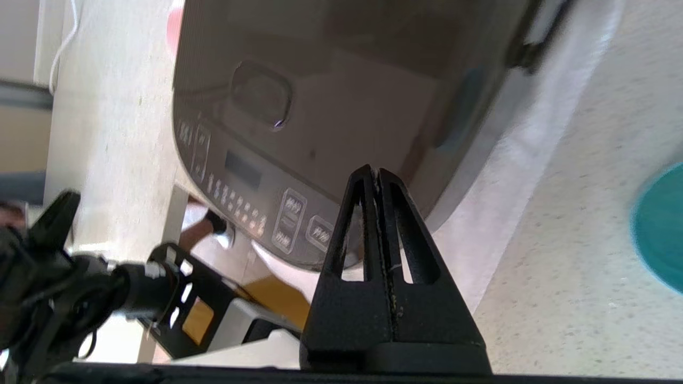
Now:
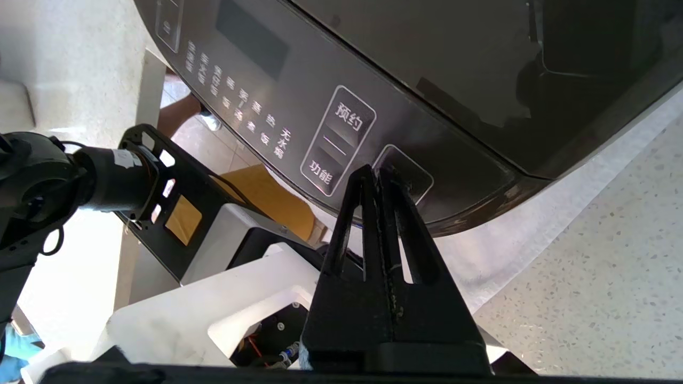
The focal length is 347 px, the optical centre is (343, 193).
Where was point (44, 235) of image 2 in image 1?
[81, 339]
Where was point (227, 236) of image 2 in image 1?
[234, 328]
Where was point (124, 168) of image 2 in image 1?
[151, 279]
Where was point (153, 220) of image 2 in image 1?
[172, 322]
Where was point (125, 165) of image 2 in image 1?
[152, 276]
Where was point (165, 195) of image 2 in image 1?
[183, 299]
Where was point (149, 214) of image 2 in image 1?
[168, 317]
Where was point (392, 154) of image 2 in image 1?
[317, 220]
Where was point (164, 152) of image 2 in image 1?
[184, 262]
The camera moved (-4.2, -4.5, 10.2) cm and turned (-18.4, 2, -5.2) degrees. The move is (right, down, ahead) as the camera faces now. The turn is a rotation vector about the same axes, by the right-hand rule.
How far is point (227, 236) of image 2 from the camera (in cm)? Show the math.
Match in image 1: (234, 328)
Lens distortion: small
With the camera's turn undone = (234, 328) rotated by (18.4, -2, 5.2) degrees = (222, 201)
Parallax in y = 201 - 236 = -35 px
Pixels from centre = 201 - 193 = 8 px
Depth = (focal length * move down - pixels from centre * move ahead) / parallax = (347 * (-4.5) - 8 * 10.2) / (-35) = (-1561.5 - 81.6) / (-35) = -1643.1 / (-35) = 46.9 cm
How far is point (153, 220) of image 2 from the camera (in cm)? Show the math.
Match in image 1: (172, 322)
Lens distortion: small
With the camera's turn undone = (172, 322) rotated by (18.4, -2, 5.2) degrees = (161, 191)
Parallax in y = 191 - 220 = -29 px
Pixels from centre = 191 - 193 = -2 px
Depth = (focal length * move down - pixels from centre * move ahead) / parallax = (347 * (-4.5) - (-2) * 10.2) / (-29) = (-1561.5 - (-20.4)) / (-29) = -1541.1 / (-29) = 53.1 cm
